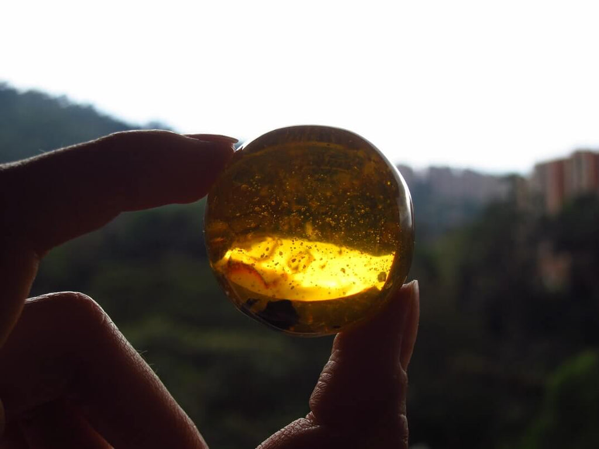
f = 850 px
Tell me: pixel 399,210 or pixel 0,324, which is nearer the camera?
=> Pixel 0,324
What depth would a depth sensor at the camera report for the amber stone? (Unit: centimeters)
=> Approximately 17.8 cm
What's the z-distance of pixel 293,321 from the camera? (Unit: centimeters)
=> Approximately 18.8 cm
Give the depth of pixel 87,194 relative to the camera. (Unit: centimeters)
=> Approximately 17.3 cm
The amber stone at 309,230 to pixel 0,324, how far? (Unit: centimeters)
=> Approximately 6.4 cm
